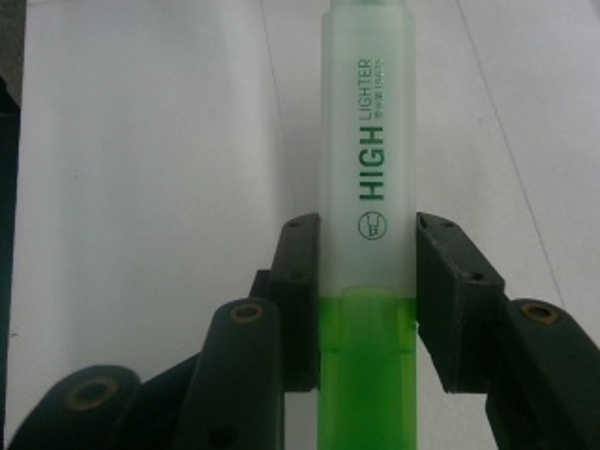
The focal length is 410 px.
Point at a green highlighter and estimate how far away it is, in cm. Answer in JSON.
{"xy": [366, 405], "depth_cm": 7.7}
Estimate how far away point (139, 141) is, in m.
0.166
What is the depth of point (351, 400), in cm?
7.7
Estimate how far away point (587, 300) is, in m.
0.152
